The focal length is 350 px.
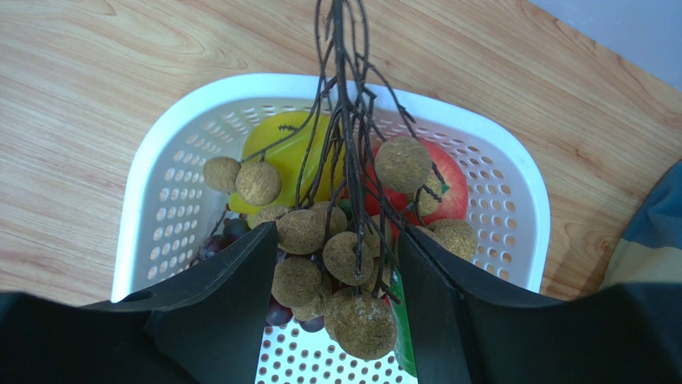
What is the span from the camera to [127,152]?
0.249 meters

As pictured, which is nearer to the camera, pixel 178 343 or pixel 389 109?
pixel 178 343

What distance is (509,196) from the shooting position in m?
0.224

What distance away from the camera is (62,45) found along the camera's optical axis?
0.233 metres

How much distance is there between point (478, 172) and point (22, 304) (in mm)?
241

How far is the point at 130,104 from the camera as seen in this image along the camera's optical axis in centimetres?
24.5

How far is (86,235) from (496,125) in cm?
29.1

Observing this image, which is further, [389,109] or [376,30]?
[376,30]

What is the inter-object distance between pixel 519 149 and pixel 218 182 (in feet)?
0.587

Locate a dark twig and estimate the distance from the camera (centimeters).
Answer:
(358, 251), 15.1 centimeters

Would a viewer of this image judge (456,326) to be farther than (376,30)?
No

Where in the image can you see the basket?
(159, 160)

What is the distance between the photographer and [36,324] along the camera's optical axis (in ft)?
0.118

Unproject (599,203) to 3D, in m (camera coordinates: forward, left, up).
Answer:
(0.314, -0.235, -0.010)

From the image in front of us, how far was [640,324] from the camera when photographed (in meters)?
0.033

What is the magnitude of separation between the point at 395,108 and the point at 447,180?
5.6 cm

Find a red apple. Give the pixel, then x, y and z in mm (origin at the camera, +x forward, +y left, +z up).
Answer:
(449, 187), at (208, -65, 3)

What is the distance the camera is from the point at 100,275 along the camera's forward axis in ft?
0.844

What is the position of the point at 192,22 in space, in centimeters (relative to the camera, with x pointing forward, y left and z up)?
(24.3, 10.6, 12.1)

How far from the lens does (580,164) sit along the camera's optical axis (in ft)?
1.004
